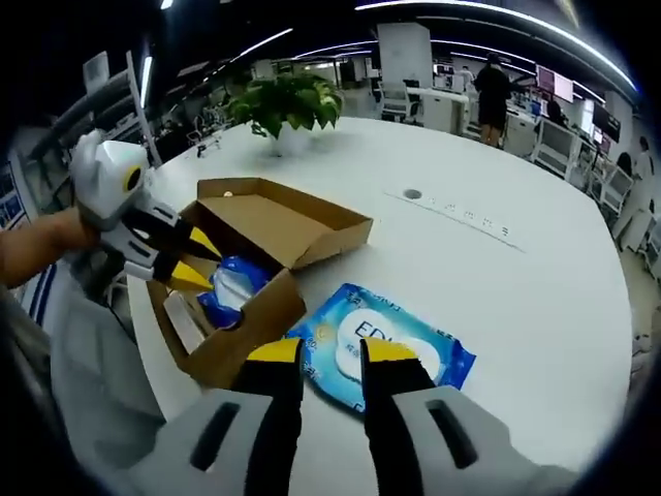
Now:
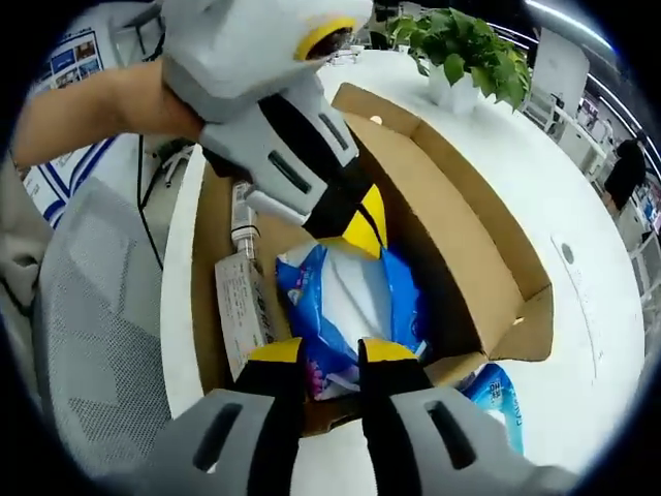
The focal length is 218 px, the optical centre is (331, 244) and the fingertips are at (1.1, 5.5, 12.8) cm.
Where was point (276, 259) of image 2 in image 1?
[197, 297]
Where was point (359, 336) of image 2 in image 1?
[240, 305]
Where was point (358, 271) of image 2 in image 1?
[231, 275]
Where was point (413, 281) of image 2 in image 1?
[255, 265]
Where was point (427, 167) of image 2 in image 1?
[270, 207]
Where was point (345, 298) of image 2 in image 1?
[230, 292]
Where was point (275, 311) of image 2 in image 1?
[205, 323]
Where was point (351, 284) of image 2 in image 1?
[231, 285]
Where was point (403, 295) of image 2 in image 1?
[253, 275]
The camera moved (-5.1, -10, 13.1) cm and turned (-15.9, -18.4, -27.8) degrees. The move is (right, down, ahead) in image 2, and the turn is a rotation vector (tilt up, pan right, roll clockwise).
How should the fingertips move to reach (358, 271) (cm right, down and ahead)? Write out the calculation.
In image 1: (231, 275)
Lens distortion: small
With the camera's turn undone = (231, 275) rotated by (15.9, 18.4, 27.8) degrees = (315, 185)
Shift in y = 185 - 271 = -86 px
Pixels from centre = 185 - 244 = -59 px
Depth = (focal length * move down - pixels from centre * move ahead) / shift = (218 * (-10) - (-59) * 13.1) / (-86) = (-2180 - (-772.9)) / (-86) = -1407.1 / (-86) = 16.4 cm
Right of the camera = (x - centre x) * depth / focal length = (358 - 331) * 16.4 / 218 = 2.0 cm
Down from the camera = (y - centre y) * depth / focal length = (271 - 244) * 16.4 / 218 = 2.0 cm
From the fingertips = (right, down, depth) - fingertips = (2.0, 2.0, 16.4) - (1.1, 5.5, 12.8) = (0.9, -3.5, 3.6) cm
Between the fingers? no
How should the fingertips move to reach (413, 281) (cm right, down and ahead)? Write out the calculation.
In image 1: (255, 265)
Lens distortion: small
With the camera's turn undone = (255, 265) rotated by (15.9, 18.4, 27.8) degrees = (338, 186)
Shift in y = 186 - 281 = -95 px
Pixels from centre = 186 - 244 = -58 px
Depth = (focal length * move down - pixels from centre * move ahead) / shift = (218 * (-10) - (-58) * 13.1) / (-95) = (-2180 - (-759.8)) / (-95) = -1420.2 / (-95) = 14.9 cm
Right of the camera ~ 6.0 cm
Down from the camera ~ 2.7 cm
From the fingertips = (right, down, depth) - fingertips = (6.0, 2.7, 14.9) - (1.1, 5.5, 12.8) = (4.9, -2.8, 2.1) cm
Between the fingers? no
